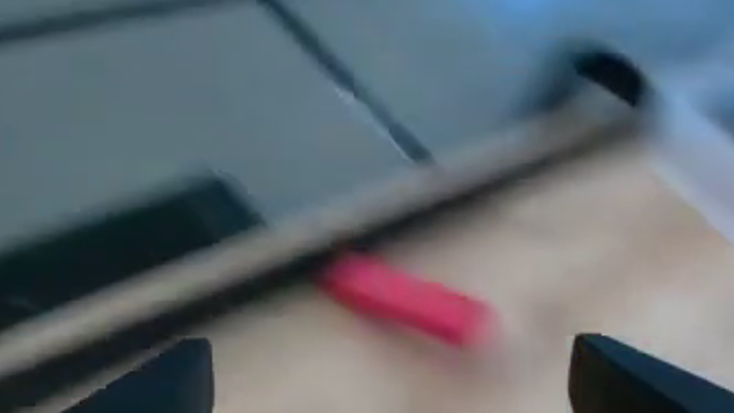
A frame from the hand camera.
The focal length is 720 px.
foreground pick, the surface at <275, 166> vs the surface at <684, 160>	surface at <684, 160>
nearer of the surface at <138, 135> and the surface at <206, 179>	surface at <206, 179>
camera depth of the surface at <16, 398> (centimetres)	33.1
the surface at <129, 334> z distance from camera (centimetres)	36.6
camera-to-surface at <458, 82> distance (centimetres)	218.5
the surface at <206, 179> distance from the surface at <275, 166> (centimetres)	88.7
